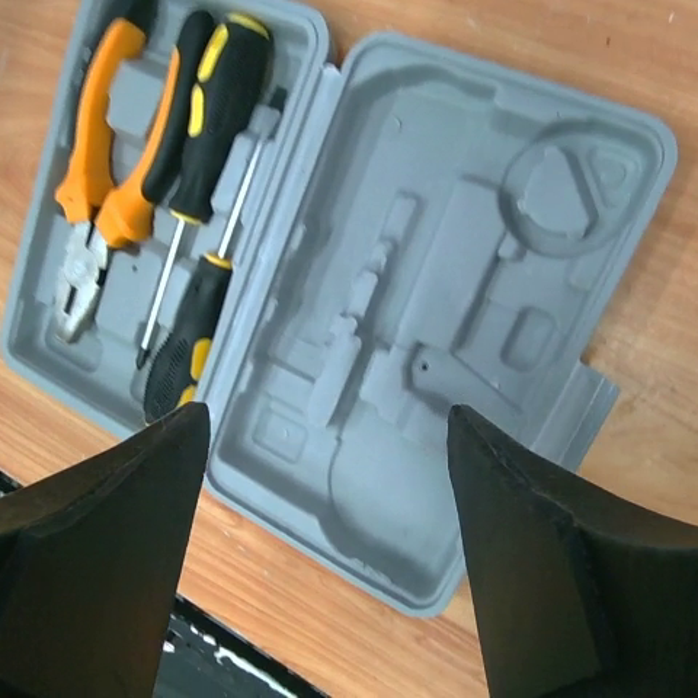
pointing line of jaws within 0.81 inches of the yellow-and-black screwdriver seen at (236, 58)
a) Yes
b) No
Answer: b)
Please estimate how far the pliers lies ahead of the gripper tips along its pointing axis.
a) 4.8 inches
b) 2.3 inches
Answer: a)
Is the tool case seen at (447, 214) less than 9.7 inches from the gripper's fingertips?
a) No
b) Yes
Answer: b)
The pliers sideways from the fingers: how far?
a) right: 3.9 inches
b) left: 3.9 inches
Answer: b)
How much more must the gripper move forward for its fingers to be level with the yellow-and-black screwdriver seen at (236, 58)?
a) 8.2 inches
b) 5.8 inches
Answer: b)
